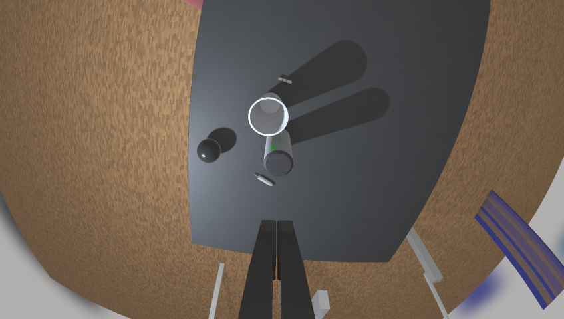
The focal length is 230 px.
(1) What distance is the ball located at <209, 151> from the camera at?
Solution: 18.8 inches
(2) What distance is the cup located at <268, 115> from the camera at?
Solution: 19.0 inches
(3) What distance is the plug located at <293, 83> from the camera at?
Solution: 18.0 inches
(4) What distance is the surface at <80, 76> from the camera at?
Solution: 46.0 inches
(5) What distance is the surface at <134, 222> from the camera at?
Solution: 69.8 inches
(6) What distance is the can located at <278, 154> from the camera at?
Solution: 15.5 inches
